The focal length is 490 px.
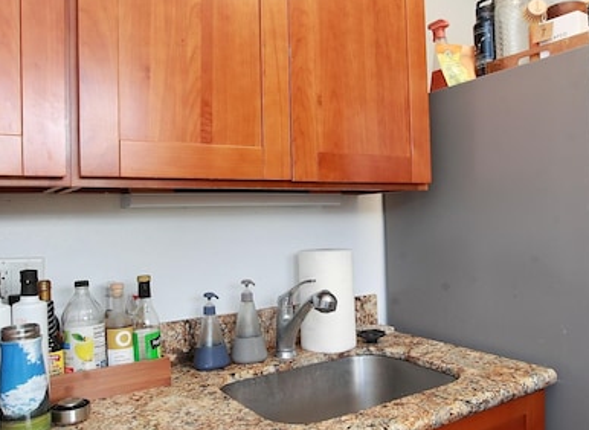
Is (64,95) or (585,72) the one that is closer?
(64,95)

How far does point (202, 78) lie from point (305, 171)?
0.33m

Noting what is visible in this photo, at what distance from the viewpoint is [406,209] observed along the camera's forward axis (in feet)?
5.62

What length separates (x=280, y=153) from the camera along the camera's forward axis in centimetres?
116

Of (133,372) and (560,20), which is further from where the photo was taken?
(560,20)

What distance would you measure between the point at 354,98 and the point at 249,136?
34 cm

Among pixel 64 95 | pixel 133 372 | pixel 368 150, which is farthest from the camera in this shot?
pixel 368 150

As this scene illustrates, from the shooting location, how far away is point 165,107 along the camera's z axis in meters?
1.01

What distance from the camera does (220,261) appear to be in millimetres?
1459

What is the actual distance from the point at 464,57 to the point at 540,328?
0.86m

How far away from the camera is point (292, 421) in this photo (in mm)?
1335

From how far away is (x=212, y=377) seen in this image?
1.23m

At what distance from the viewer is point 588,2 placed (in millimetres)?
1620

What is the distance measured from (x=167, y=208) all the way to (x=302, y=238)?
49 centimetres

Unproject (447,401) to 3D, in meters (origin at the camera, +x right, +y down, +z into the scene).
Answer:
(0.33, 0.40, 1.07)

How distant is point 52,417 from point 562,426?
122 cm

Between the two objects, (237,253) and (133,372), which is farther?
(237,253)

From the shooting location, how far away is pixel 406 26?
1420 millimetres

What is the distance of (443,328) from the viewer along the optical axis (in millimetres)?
1587

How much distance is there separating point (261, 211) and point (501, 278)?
722 millimetres

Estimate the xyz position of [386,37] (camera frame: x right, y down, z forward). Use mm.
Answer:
(245, -481, 1373)

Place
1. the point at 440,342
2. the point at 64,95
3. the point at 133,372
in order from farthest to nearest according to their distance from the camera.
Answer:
the point at 440,342, the point at 133,372, the point at 64,95

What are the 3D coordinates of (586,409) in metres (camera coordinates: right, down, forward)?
(0.70, 0.47, 1.24)
